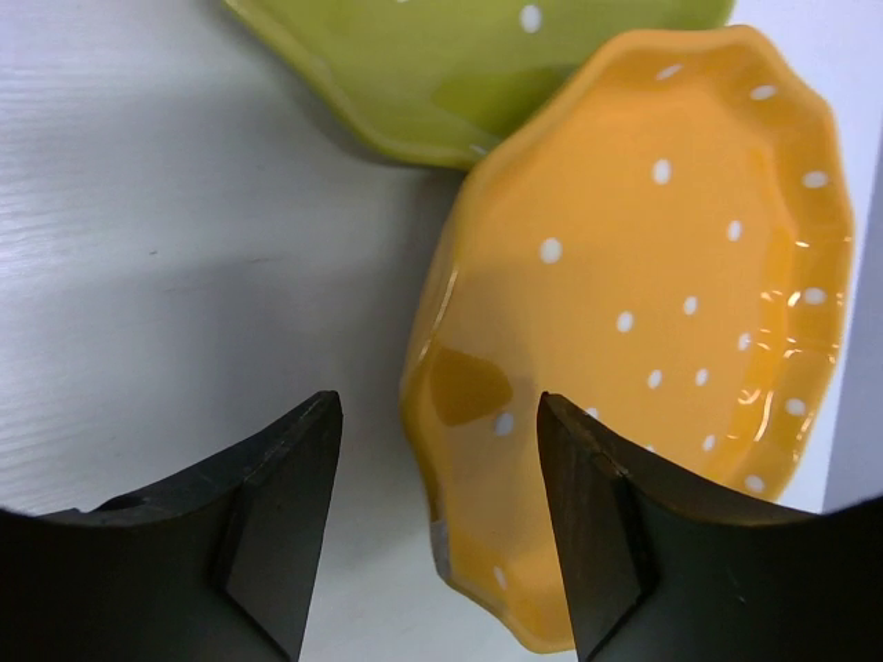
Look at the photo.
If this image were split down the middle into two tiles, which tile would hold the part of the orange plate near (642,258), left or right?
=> right
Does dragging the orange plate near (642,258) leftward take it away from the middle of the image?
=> no
